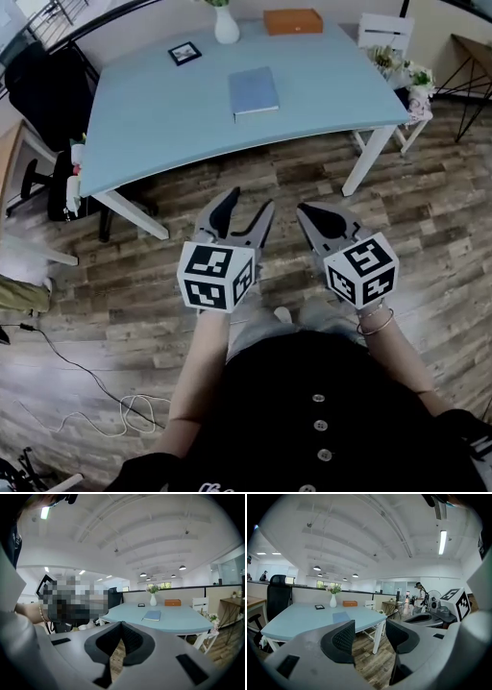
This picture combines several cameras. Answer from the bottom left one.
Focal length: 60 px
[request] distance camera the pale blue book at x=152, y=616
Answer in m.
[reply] About 0.511 meters.
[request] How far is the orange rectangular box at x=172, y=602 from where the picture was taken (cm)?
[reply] About 68.4 centimeters.
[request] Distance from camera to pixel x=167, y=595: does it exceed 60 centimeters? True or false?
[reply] True.
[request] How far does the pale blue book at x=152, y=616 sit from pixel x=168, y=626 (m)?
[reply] About 0.194 meters.
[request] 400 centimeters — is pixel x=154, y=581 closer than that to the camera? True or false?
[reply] False.
